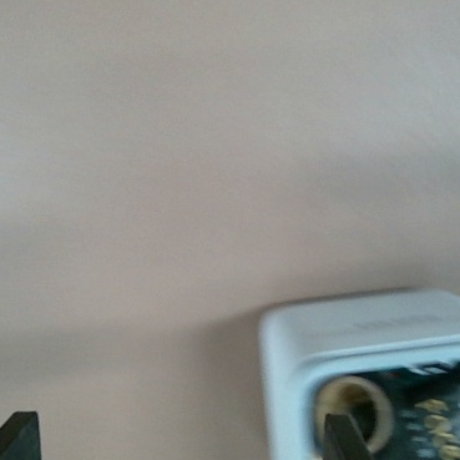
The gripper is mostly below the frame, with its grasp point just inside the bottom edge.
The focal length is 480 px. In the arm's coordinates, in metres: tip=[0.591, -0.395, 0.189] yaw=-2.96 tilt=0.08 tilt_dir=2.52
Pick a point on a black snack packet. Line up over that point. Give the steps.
Black snack packet: pixel (450, 431)
Spot straight below the gripper: (183, 309)
Gap right in the image ≈ 0.137 m
Gap up in the image ≈ -0.039 m
Image right, in the arm's axes = (cos(yaw), sin(yaw)) = (cos(-2.96), sin(-2.96)) = (-0.984, -0.181)
Image up, in the arm's axes = (-sin(yaw), cos(yaw)) = (0.181, -0.984)
Move = gap right · image right + gap up · image up = 0.137 · (-0.984, -0.181) + (-0.039) · (0.181, -0.984) = (-0.142, 0.014) m
Goal = tip + move = (0.591, -0.395) + (-0.142, 0.014) = (0.449, -0.381) m
Length of the move = √((-0.142)² + 0.014²) = 0.143 m
Lined up before the move (within 0.02 m)? 0.143 ≥ 0.02, so no
